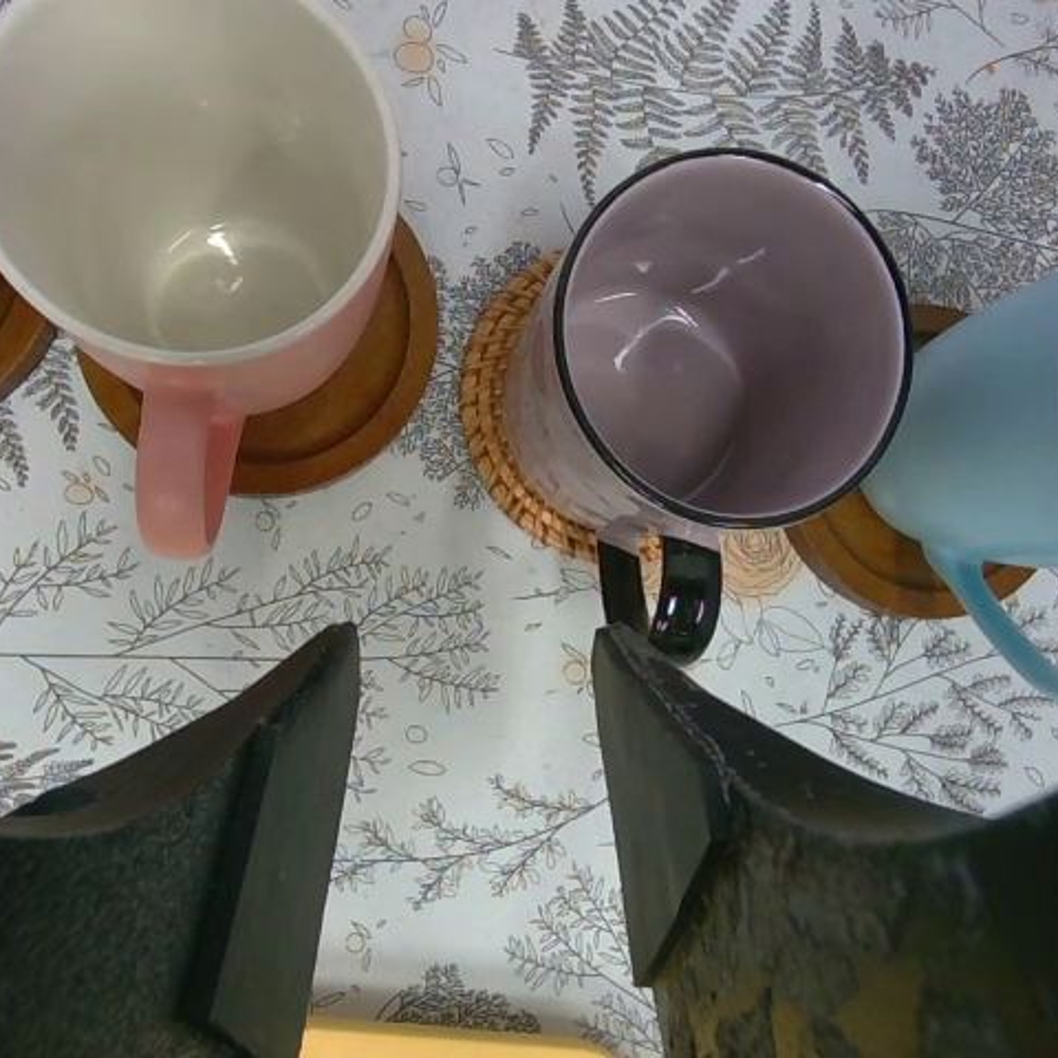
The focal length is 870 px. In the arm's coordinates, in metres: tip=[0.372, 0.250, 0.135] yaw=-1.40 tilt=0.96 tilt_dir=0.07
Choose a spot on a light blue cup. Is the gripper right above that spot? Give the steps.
Light blue cup: at (1032, 457)
Spot straight below the gripper: (419, 628)
Offset right in the picture ≈ 0.139 m
Offset up in the picture ≈ 0.043 m
Picture right, in the arm's axes = (cos(yaw), sin(yaw)) = (cos(-1.40), sin(-1.40)) = (0.170, -0.985)
Picture up, in the arm's axes = (-sin(yaw), cos(yaw)) = (0.985, 0.170)
Move = offset right × picture right + offset up × picture up = 0.139 × (0.170, -0.985) + 0.043 × (0.985, 0.170) = (0.066, -0.130) m
Goal = tip + move = (0.372, 0.250) + (0.066, -0.130) = (0.438, 0.120) m
Length of the move = √(0.066² + (-0.130)²) = 0.146 m
Lined up (within 0.02 m)? 0.146 ≥ 0.02, so no
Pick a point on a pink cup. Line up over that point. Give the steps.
Pink cup: at (179, 164)
Spot straight below the gripper: (419, 628)
Offset right in the picture ≈ -0.067 m
Offset up in the picture ≈ 0.121 m
Picture right, in the arm's axes = (cos(yaw), sin(yaw)) = (cos(-1.40), sin(-1.40)) = (0.170, -0.985)
Picture up, in the arm's axes = (-sin(yaw), cos(yaw)) = (0.985, 0.170)
Move = offset right × picture right + offset up × picture up = -0.067 × (0.170, -0.985) + 0.121 × (0.985, 0.170) = (0.108, 0.087) m
Goal = tip + move = (0.372, 0.250) + (0.108, 0.087) = (0.480, 0.337) m
Length of the move = √(0.108² + 0.087²) = 0.139 m
Lined up already (within 0.02 m)? 0.139 ≥ 0.02, so no
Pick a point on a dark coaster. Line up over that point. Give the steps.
Dark coaster: at (311, 441)
Spot straight below the gripper: (419, 628)
Offset right in the picture ≈ -0.034 m
Offset up in the picture ≈ 0.057 m
Picture right, in the arm's axes = (cos(yaw), sin(yaw)) = (cos(-1.40), sin(-1.40)) = (0.170, -0.985)
Picture up, in the arm's axes = (-sin(yaw), cos(yaw)) = (0.985, 0.170)
Move = offset right × picture right + offset up × picture up = -0.034 × (0.170, -0.985) + 0.057 × (0.985, 0.170) = (0.050, 0.043) m
Goal = tip + move = (0.372, 0.250) + (0.050, 0.043) = (0.422, 0.293) m
Length of the move = √(0.050² + 0.043²) = 0.066 m
Lined up already (within 0.02 m)? 0.066 ≥ 0.02, so no
